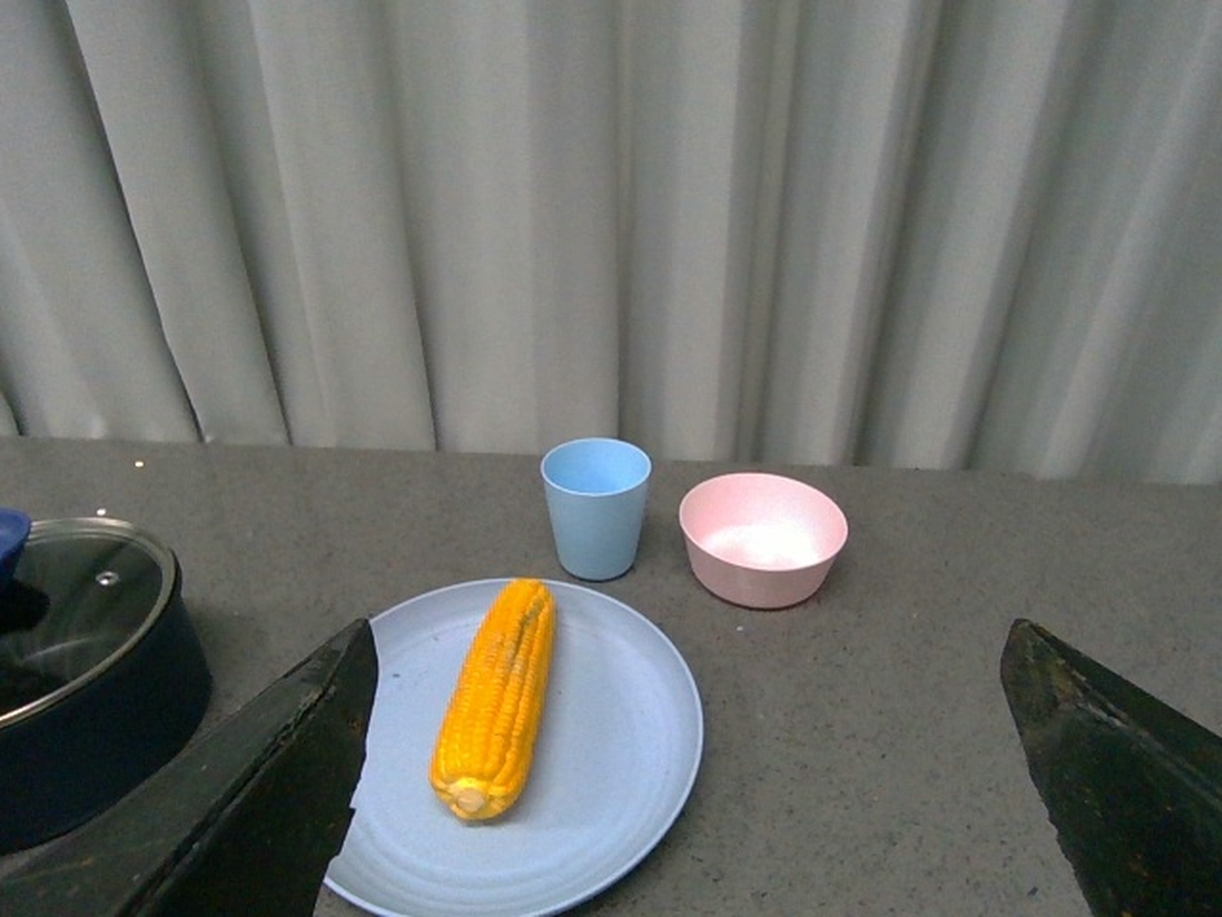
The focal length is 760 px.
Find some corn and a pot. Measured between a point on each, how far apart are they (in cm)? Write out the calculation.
Corn: at (489, 726), depth ≈ 37.8 cm
Pot: at (104, 667), depth ≈ 36.4 cm
Difference in the image plane ≈ 18.8 cm
Depth difference = 37.8 - 36.4 = 1.4 cm
Straight-line distance = √(difference in the image plane² + depth difference²) = √(18.8² + 1.4²) = 18.9 cm
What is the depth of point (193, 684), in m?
0.439
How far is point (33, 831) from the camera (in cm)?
37.6
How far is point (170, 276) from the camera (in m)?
0.620
